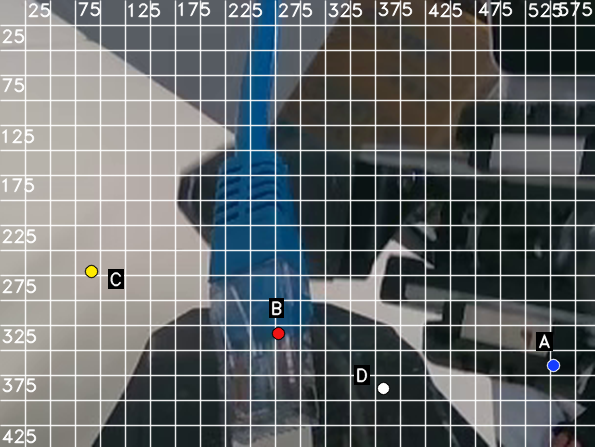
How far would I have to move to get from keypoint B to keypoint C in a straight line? 263 millimeters
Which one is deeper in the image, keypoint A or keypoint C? Keypoint C
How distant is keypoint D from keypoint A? 118 millimeters
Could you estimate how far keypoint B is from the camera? 88 millimeters
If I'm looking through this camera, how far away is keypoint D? 75 millimeters
